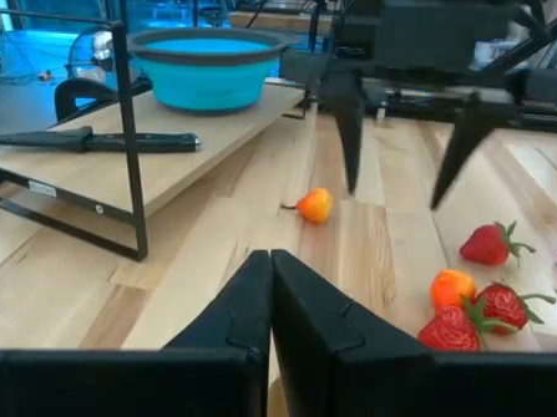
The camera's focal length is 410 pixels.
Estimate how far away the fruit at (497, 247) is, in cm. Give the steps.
Actual size ≈ 3.4 cm
Opposite edges: (497, 223), (497, 264)
Size in the image = 264 − 223 = 41 px
Depth = focal length × actual size / size in the image = 410 × 3.4 / 41 = 34.0 cm
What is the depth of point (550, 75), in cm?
23.0
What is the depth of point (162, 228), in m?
0.37
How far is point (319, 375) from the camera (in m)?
0.06
